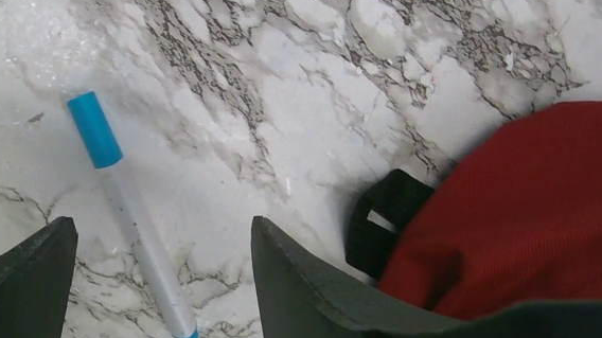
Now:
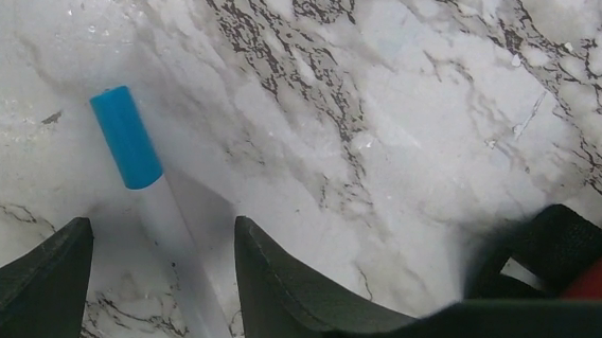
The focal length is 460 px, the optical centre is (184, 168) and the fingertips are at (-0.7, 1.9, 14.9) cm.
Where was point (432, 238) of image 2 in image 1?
[318, 198]
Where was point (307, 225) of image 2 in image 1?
[230, 192]
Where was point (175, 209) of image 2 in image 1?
[133, 183]
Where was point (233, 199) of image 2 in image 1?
[176, 175]
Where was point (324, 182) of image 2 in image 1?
[240, 160]
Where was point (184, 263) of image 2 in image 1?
[143, 225]
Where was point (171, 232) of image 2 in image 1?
[132, 200]
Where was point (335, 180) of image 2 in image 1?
[247, 158]
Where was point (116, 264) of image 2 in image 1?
[87, 232]
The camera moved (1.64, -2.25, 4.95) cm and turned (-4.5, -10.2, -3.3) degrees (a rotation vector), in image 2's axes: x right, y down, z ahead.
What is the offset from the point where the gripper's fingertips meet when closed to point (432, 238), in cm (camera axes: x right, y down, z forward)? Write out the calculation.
Match in image 1: (318, 198)
Lens distortion: small
Corrected for the turn = (318, 198) rotated by (4.5, 10.2, 3.3) degrees = (411, 173)
Shift in y = 173 - 238 = -65 px
Pixels from centre = 173 - 168 = 5 px
Depth = (focal length * move down - pixels from centre * move ahead) / shift = (460 * (-2.25) - 5 * 4.95) / (-65) = (-1035 - 24.75) / (-65) = -1059.75 / (-65) = 16.3 cm
Right of the camera = (x - centre x) * depth / focal length = (432 - 184) * 16.3 / 460 = 8.8 cm
Down from the camera = (y - centre y) * depth / focal length = (238 - 168) * 16.3 / 460 = 2.5 cm
From the fingertips = (right, down, depth) - fingertips = (8.8, 2.5, 16.3) - (-0.7, 1.9, 14.9) = (9.5, 0.6, 1.4) cm
Would the fingertips close on that exact spot? no
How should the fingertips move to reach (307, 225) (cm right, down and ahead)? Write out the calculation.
Match in image 1: (230, 192)
Lens distortion: small
Corrected for the turn = (230, 192) rotated by (4.5, 10.2, 3.3) degrees = (315, 161)
Shift in y = 161 - 225 = -64 px
Pixels from centre = 161 - 168 = -7 px
Depth = (focal length * move down - pixels from centre * move ahead) / shift = (460 * (-2.25) - (-7) * 4.95) / (-64) = (-1035 - (-34.65)) / (-64) = -1000.35 / (-64) = 15.6 cm
Right of the camera = (x - centre x) * depth / focal length = (307 - 184) * 15.6 / 460 = 4.2 cm
Down from the camera = (y - centre y) * depth / focal length = (225 - 168) * 15.6 / 460 = 1.9 cm
From the fingertips = (right, down, depth) - fingertips = (4.2, 1.9, 15.6) - (-0.7, 1.9, 14.9) = (4.9, 0.0, 0.7) cm
Would the fingertips close on that exact spot? maybe
